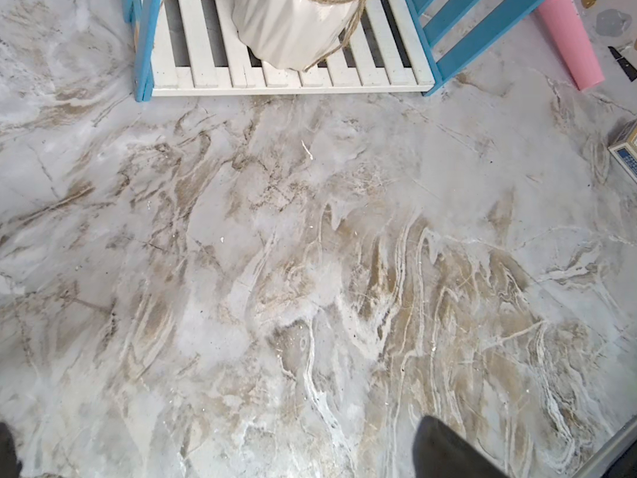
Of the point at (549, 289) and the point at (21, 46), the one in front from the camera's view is the point at (21, 46).
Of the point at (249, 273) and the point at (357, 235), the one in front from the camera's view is the point at (249, 273).
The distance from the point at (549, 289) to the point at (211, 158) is thirty-three centimetres.
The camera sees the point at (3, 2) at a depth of twenty-four centimetres.
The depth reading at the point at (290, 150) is thirty-three centimetres.
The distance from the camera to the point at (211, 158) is twenty-nine centimetres.
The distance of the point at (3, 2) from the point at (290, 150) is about twenty-five centimetres.
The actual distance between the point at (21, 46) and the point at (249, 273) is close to twenty-three centimetres.
